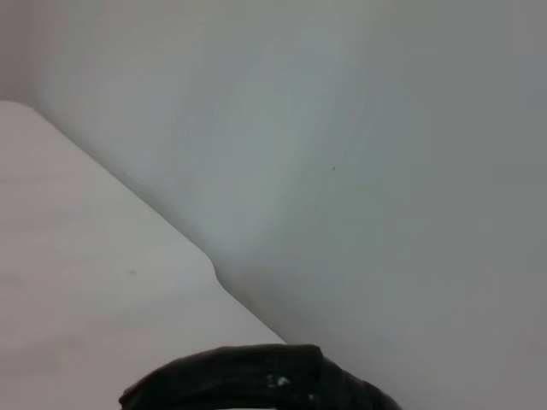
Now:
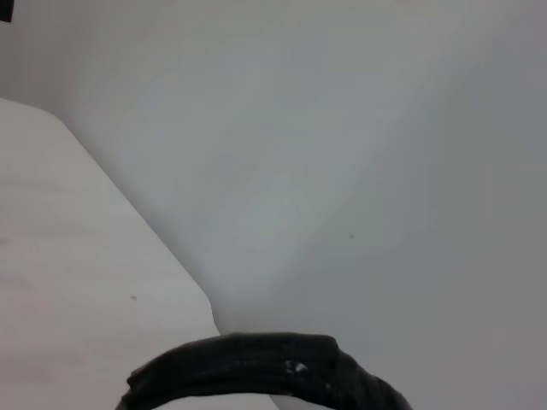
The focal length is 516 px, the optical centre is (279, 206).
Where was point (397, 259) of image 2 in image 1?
[382, 184]
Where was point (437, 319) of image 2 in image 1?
[430, 235]
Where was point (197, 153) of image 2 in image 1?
[168, 115]
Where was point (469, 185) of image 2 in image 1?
[440, 94]
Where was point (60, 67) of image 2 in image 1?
[17, 55]
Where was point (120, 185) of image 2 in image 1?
[103, 163]
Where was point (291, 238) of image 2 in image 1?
[275, 184]
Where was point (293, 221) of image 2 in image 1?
[274, 166]
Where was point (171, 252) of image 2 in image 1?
[165, 219]
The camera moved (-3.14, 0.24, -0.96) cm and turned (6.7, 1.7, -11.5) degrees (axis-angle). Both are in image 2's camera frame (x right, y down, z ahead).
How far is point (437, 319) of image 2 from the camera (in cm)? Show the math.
In image 1: (430, 235)
Lens distortion: small
Without the rotation = (430, 235) rotated by (-6.7, -1.7, 11.5) degrees = (401, 324)
Parallax in x = 401 - 437 = -36 px
Pixels from centre = 401 - 279 = 122 px
Depth = (focal length * move right - pixels from centre * move ahead) / parallax = (516 * (-3.14) - 122 * (-0.96)) / (-36) = (-1620.24 - (-117.12)) / (-36) = -1503.12 / (-36) = 41.8 cm
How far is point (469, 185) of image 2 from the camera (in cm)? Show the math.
In image 1: (440, 94)
Lens distortion: small
Without the rotation = (440, 94) rotated by (-6.7, -1.7, 11.5) degrees = (434, 188)
Parallax in x = 434 - 469 = -35 px
Pixels from centre = 434 - 279 = 155 px
Depth = (focal length * move right - pixels from centre * move ahead) / parallax = (516 * (-3.14) - 155 * (-0.96)) / (-35) = (-1620.24 - (-148.8)) / (-35) = -1471.44 / (-35) = 42.0 cm
